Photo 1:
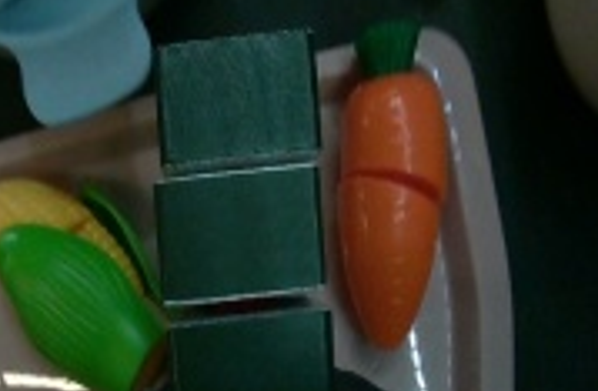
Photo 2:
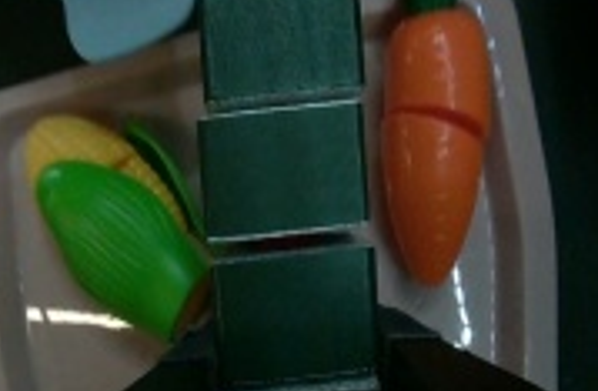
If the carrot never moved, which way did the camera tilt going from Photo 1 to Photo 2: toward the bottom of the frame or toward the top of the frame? toward the bottom of the frame
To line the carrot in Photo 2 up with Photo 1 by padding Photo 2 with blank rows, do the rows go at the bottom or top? top
